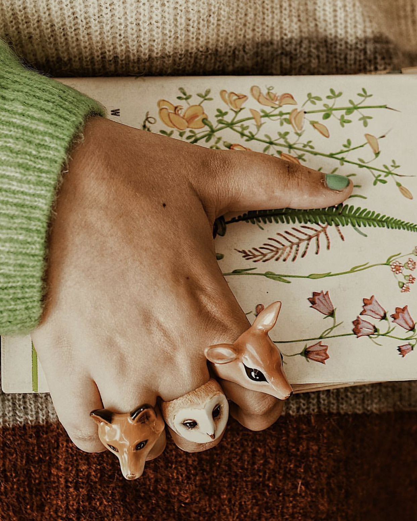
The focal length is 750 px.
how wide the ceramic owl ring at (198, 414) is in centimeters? 2.3cm
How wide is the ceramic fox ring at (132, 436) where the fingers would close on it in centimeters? 2.7cm
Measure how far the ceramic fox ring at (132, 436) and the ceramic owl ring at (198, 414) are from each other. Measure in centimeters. 2.4cm
